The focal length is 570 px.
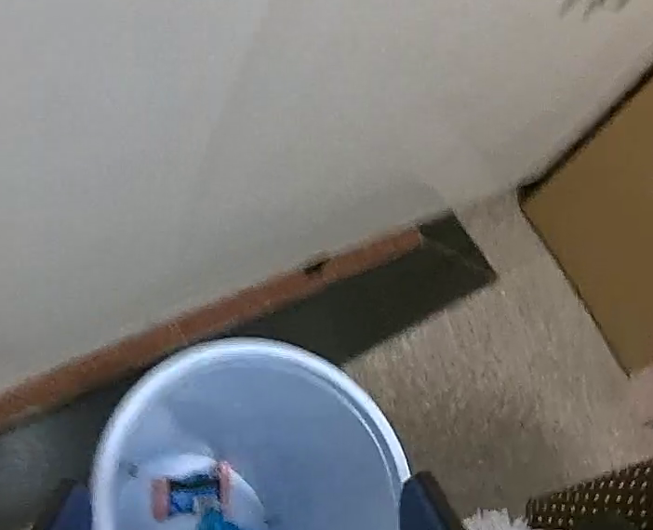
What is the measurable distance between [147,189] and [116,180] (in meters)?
0.034

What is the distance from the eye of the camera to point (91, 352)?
59.4 centimetres

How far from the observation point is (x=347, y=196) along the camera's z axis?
63.9 centimetres

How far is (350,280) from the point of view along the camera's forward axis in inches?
34.38

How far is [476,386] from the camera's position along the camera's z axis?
881 mm

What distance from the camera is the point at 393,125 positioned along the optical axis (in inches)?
21.23

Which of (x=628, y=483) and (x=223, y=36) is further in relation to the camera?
(x=628, y=483)

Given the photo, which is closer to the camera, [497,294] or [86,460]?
[86,460]

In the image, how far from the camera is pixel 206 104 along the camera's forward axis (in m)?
0.344

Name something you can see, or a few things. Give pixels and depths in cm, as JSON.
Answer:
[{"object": "speckled floor", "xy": [509, 352], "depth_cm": 95.2}, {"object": "white cabinet doors", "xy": [53, 46], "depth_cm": 23.0}]

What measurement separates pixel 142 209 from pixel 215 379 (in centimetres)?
15.1

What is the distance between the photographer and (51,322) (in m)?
0.469

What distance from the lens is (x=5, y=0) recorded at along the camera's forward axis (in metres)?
0.190

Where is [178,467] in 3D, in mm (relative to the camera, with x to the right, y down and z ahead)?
(-161, 222, 585)

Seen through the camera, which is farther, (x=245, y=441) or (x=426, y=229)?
(x=426, y=229)

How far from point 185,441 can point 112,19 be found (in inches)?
17.59

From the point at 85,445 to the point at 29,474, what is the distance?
2.93 inches

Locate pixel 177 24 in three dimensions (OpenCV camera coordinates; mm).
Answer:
(-72, -126, 269)
